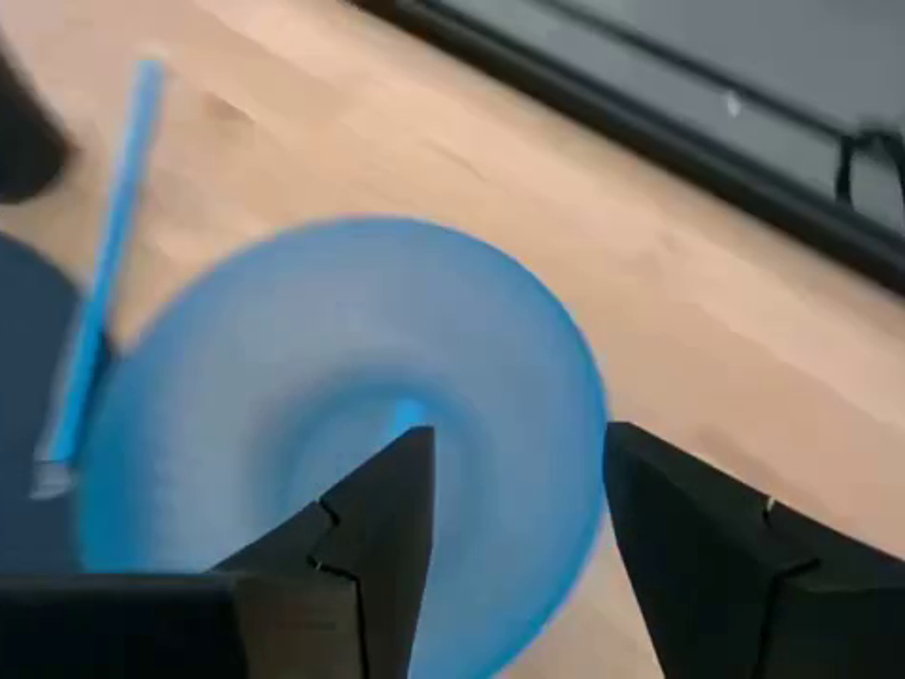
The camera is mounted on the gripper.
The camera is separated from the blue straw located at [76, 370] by 278 mm.
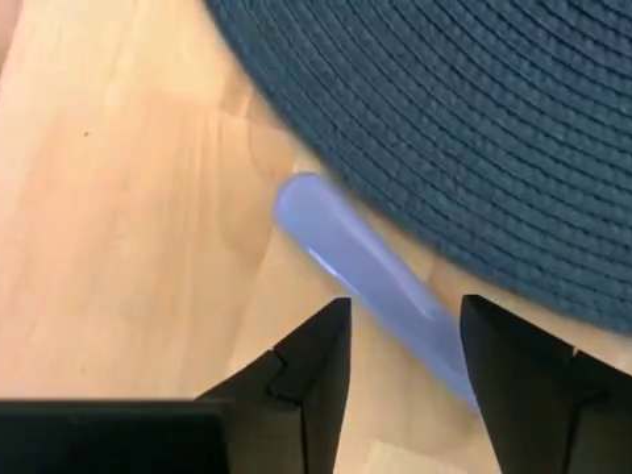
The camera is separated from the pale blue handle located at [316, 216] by 117 mm.
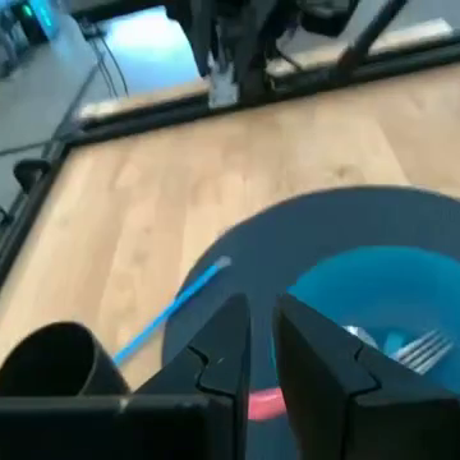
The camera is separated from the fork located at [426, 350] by 337 mm.
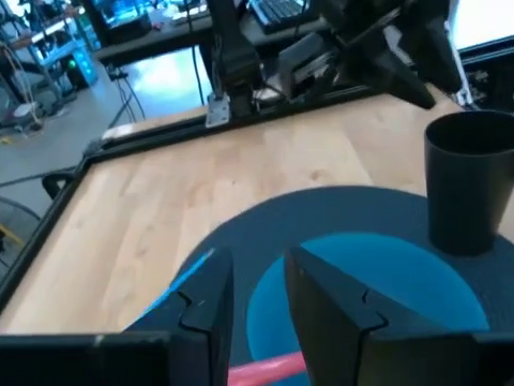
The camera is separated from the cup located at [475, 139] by 318 mm.
